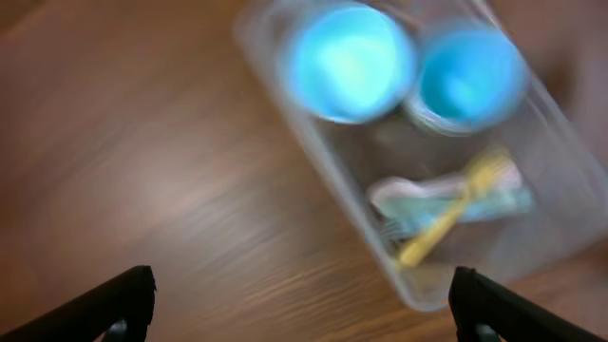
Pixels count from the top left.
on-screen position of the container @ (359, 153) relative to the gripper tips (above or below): above
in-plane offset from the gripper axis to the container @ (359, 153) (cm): right by 6.5; down by 6.9
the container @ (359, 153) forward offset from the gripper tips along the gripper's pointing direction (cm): 26.6
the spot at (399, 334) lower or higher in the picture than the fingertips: lower
